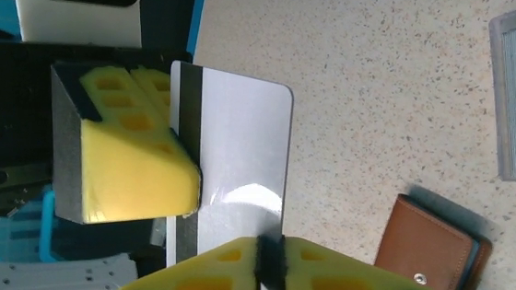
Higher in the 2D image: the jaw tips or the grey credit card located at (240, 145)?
The grey credit card located at (240, 145) is higher in the 2D image.

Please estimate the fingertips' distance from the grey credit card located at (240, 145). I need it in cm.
My estimate: 2.9 cm.

